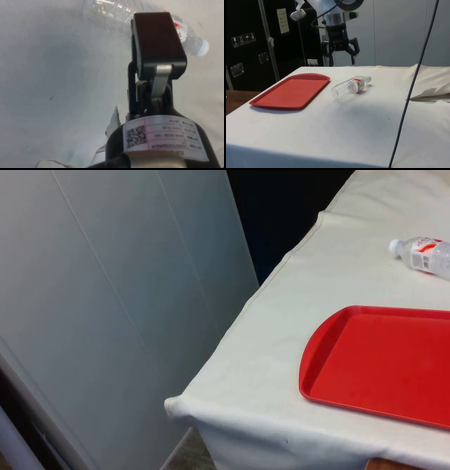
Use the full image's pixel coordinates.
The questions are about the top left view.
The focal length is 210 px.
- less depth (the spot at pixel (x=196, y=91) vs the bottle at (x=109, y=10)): The bottle at (x=109, y=10)
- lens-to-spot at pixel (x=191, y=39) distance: 35.5 cm
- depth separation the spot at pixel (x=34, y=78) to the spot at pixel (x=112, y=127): 14.7 cm
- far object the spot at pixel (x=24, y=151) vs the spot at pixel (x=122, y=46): The spot at pixel (x=24, y=151)
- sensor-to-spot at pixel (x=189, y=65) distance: 46.2 cm
